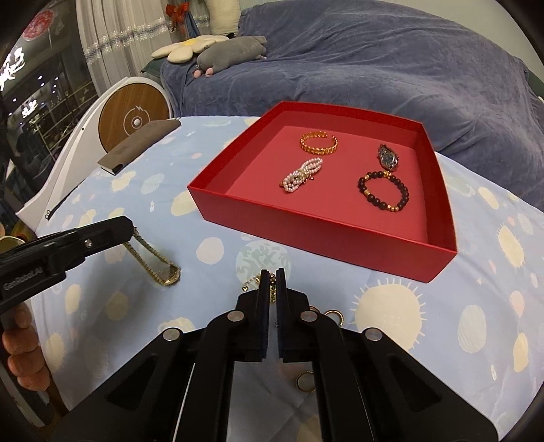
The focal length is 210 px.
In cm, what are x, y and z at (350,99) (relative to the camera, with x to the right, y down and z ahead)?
(27.5, -42.8, 61.4)

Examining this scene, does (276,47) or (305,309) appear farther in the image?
(276,47)

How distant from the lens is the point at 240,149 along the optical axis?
25.3 centimetres

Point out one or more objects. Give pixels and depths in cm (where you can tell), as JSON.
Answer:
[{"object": "cloth", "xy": [155, 262], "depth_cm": 19.5}, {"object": "thin gold chain bracelet", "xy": [272, 289]}, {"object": "gold earring", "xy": [306, 381], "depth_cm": 11.4}, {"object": "watch", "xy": [388, 159], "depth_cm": 23.9}, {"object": "dark bead bracelet", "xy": [383, 191]}, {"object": "gold cuff", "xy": [319, 143], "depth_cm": 29.7}]

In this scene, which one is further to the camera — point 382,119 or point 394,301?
point 382,119

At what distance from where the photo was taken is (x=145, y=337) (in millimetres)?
141

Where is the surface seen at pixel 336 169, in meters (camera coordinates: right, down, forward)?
(0.082, -0.066, 0.254)

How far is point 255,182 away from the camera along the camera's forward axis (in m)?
0.255

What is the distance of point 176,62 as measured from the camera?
85.5cm

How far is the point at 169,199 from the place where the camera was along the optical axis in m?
0.260

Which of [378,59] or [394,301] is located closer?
[394,301]

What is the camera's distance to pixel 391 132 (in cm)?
27.0

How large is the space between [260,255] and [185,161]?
228 millimetres

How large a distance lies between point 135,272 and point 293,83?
812 mm

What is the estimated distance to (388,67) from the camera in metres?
0.665

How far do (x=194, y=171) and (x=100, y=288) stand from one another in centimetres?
21.3

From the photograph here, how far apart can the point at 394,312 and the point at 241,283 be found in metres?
0.131

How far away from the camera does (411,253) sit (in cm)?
12.5
